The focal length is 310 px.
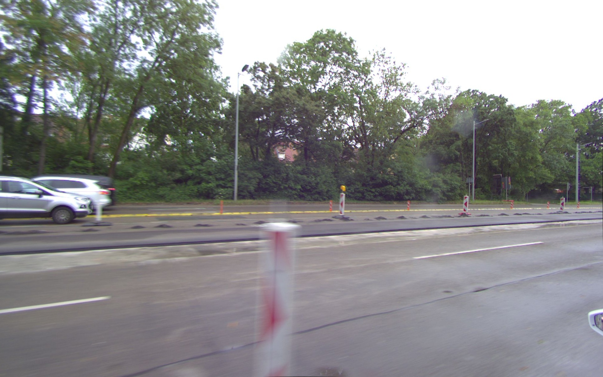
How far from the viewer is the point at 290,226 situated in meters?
11.5

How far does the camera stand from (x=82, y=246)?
23.8 feet

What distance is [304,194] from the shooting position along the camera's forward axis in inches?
1133

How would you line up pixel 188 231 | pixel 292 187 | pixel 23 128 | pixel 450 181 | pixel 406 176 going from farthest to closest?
pixel 450 181, pixel 406 176, pixel 292 187, pixel 23 128, pixel 188 231

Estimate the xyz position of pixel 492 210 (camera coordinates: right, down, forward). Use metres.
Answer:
(14.64, 1.47, 24.04)

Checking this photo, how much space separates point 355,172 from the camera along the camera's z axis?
3276 cm

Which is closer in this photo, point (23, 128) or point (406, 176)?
point (23, 128)

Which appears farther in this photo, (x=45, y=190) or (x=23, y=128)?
(x=23, y=128)

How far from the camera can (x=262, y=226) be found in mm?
11054

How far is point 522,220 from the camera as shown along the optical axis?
675 inches

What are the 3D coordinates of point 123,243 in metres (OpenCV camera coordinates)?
(-4.44, 1.24, 7.63)

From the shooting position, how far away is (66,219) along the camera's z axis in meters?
11.5

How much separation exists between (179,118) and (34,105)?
1428cm

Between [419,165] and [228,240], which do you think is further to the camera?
[419,165]

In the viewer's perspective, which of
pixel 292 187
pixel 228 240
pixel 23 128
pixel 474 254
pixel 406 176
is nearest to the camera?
pixel 474 254

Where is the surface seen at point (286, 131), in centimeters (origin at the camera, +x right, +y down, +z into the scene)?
(-154, -508, 2741)

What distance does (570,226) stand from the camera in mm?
14140

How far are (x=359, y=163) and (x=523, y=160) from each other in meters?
26.1

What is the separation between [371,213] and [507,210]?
14357 millimetres

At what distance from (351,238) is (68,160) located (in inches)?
847

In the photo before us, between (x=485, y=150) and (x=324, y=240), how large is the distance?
51.3m

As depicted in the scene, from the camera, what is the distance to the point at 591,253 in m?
8.06

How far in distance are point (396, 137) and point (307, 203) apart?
15.4 m
